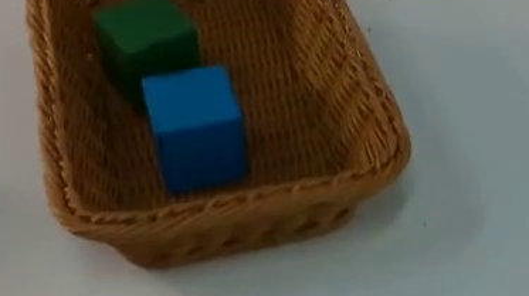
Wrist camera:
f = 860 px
The real-world width of the blue cube seen at (x=193, y=108) is close to 5.0 centimeters.
The blue cube seen at (x=193, y=108) lies at roughly 49.8 centimeters from the camera.
The distance separating the green cube seen at (x=146, y=37) and the blue cube seen at (x=193, y=108) is roughly 7.3 centimeters.
